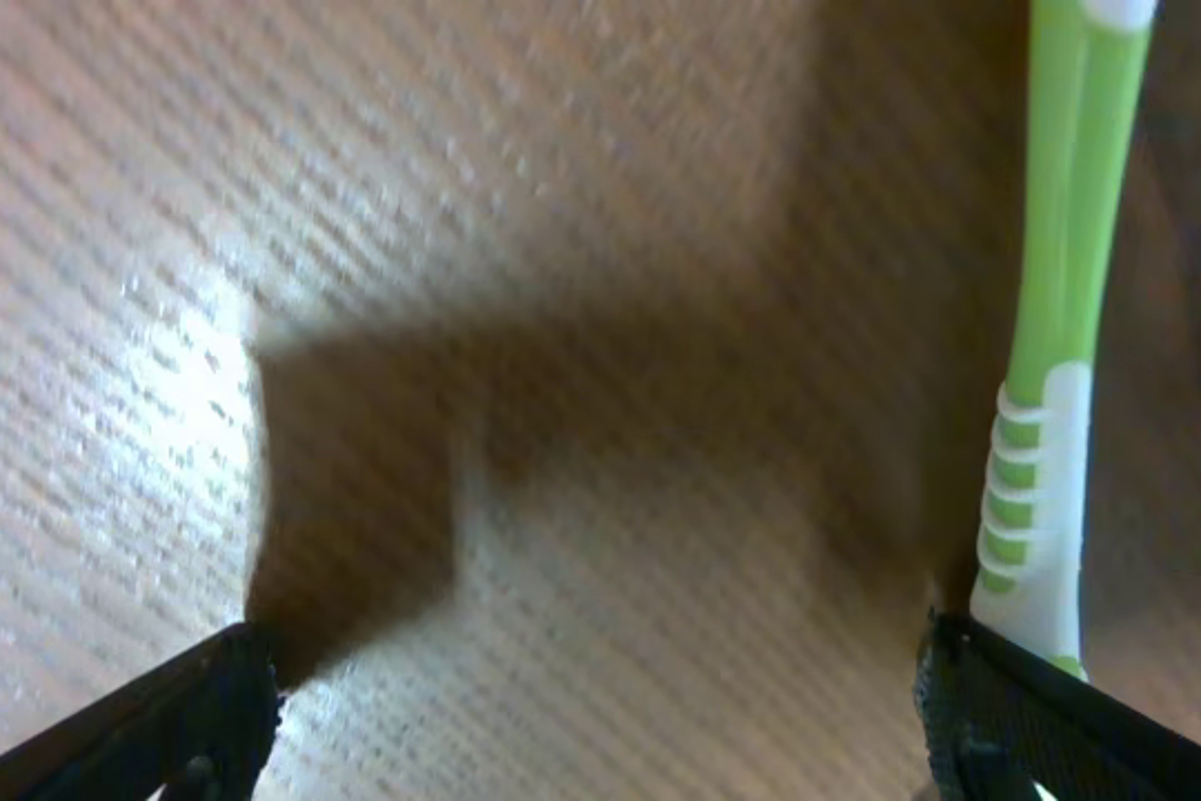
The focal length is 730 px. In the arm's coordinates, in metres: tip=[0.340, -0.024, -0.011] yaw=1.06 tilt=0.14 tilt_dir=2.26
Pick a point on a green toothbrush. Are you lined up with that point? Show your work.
Green toothbrush: pixel (1090, 32)
Going straight down, the gripper lands at: (575, 648)
Gap right in the picture: about 0.052 m
Gap up in the picture: about 0.075 m
Picture right, in the arm's axes = (cos(yaw), sin(yaw)) = (cos(1.06), sin(1.06)) = (0.489, 0.872)
Picture up, in the arm's axes = (-sin(yaw), cos(yaw)) = (-0.872, 0.489)
Move = gap right * picture right + gap up * picture up = 0.052 * (0.489, 0.872) + 0.075 * (-0.872, 0.489) = (-0.040, 0.082) m
Goal = tip + move = (0.340, -0.024) + (-0.040, 0.082) = (0.300, 0.058) m
Length of the move = sqrt((-0.040)^2 + 0.082^2) = 0.091 m
Lined up (within 0.02 m)? 0.091 >= 0.02, so no
